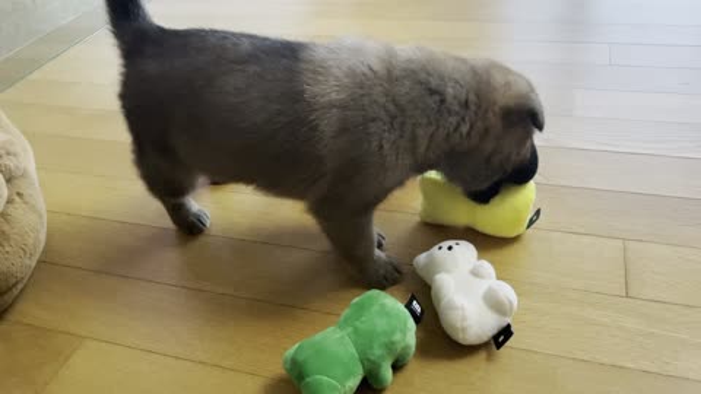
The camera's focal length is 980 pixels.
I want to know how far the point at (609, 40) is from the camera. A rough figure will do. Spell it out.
Fifty-three inches
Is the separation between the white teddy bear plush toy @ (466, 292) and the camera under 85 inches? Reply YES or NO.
YES
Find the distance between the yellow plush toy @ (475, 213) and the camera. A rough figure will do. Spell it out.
Forty inches
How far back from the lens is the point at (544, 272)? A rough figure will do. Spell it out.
Thirty-nine inches
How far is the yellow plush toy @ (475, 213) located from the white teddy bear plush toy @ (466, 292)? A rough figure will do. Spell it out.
Five inches
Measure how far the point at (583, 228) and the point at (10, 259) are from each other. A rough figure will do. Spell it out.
Twenty-three inches
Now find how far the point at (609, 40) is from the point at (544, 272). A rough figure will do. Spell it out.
Twenty inches
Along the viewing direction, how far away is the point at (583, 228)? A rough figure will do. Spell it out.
Forty inches
